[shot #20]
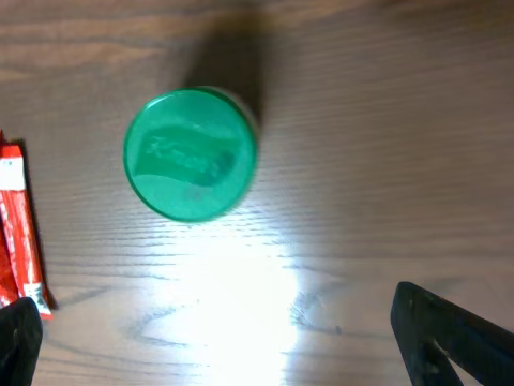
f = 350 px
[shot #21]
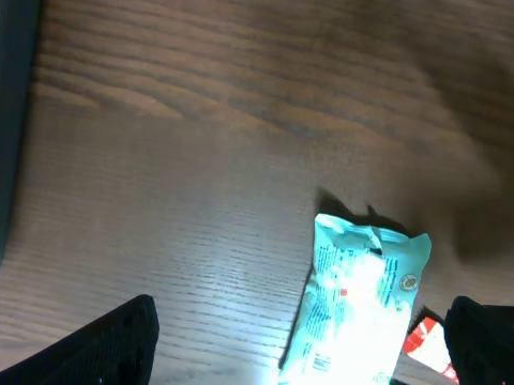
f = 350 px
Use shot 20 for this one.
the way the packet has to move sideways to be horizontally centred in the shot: right.
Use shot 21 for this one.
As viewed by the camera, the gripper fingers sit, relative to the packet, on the left.
